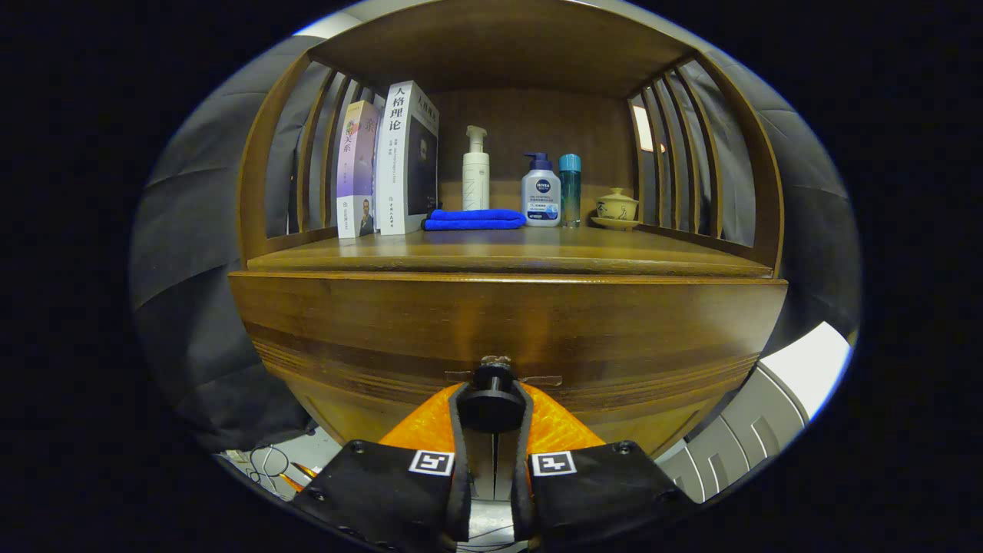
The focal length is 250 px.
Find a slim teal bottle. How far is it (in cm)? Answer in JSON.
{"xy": [568, 160], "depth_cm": 33.9}
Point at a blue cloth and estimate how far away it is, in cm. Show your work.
Location: (472, 220)
Opposite edges: (426, 220), (524, 218)
Size in the image = sqrt((524 - 426)^2 + (220 - 218)^2) = 98 px
Real size: about 13.0 cm
Distance from the camera = focal length * real size / size in the image = 250 * 13.0 / 98 = 33.2 cm
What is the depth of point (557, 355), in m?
0.16
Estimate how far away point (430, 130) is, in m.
0.33
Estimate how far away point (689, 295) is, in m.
0.14
